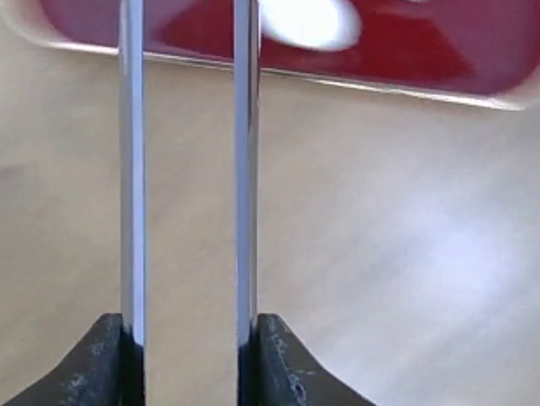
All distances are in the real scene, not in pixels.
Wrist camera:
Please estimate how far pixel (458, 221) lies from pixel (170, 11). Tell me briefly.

About 0.161 metres.

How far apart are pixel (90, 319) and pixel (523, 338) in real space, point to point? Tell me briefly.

Close to 0.196 metres.

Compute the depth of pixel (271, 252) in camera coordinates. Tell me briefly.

0.313 metres, roughly.

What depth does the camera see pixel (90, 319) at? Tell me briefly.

Around 0.309 metres.

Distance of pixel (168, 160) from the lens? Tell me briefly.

About 0.314 metres.

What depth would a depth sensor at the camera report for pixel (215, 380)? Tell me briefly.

0.309 metres from the camera.

